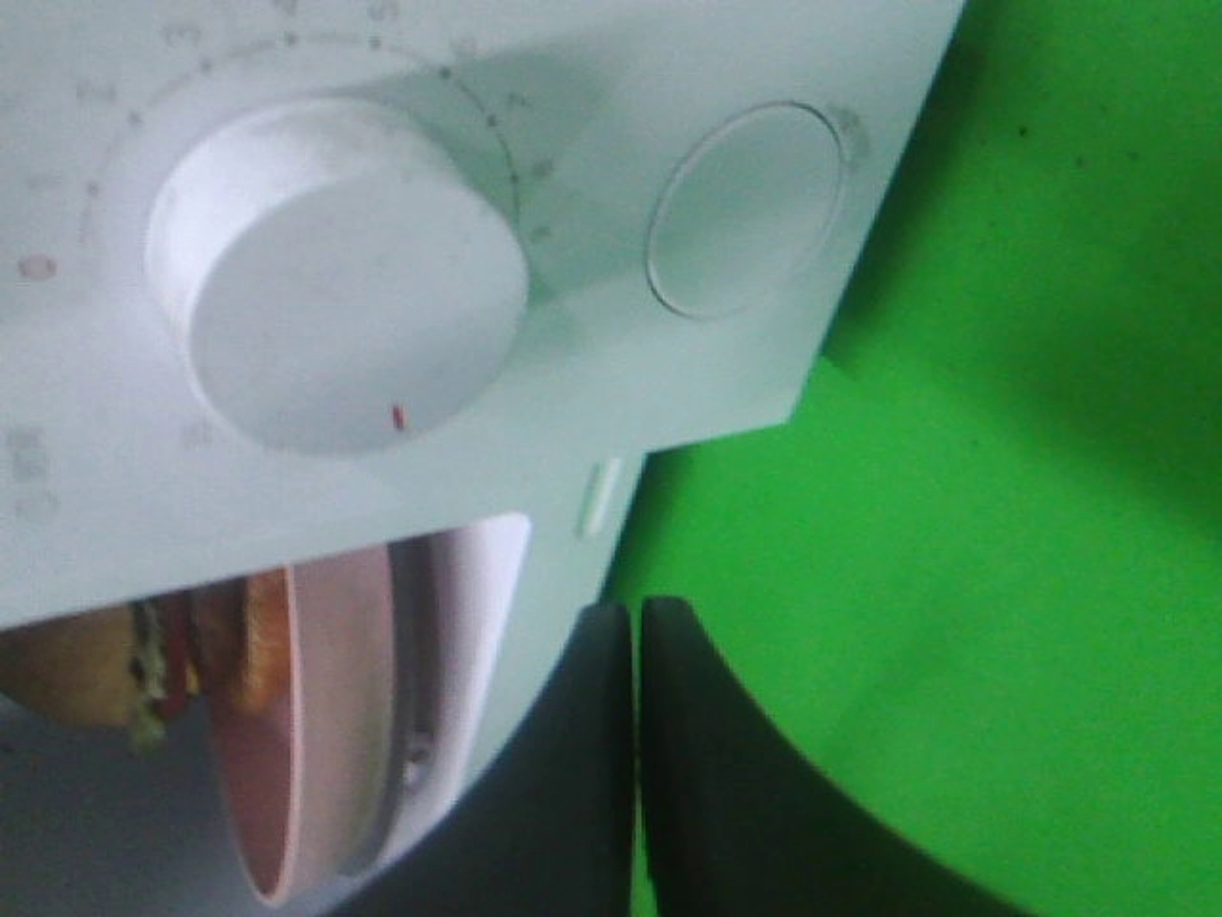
To keep the burger located at [125, 667] from colliding with the round button located at [337, 281], which sideways direction in the image should it not be moved, right or left? -> right
When the burger located at [125, 667] is spotted before the round button located at [337, 281] during a straight side-to-side glance across the photo, toward which side, right or left, is the glance moving? -> right
Assuming the burger located at [125, 667] and the round button located at [337, 281] were identical in real size, which would cover more pixels, the round button located at [337, 281] or the burger located at [125, 667]? -> the round button
Leaving out the nearer of the burger located at [125, 667] and the round button located at [337, 281] to the camera, is the burger located at [125, 667] the one left? -> yes
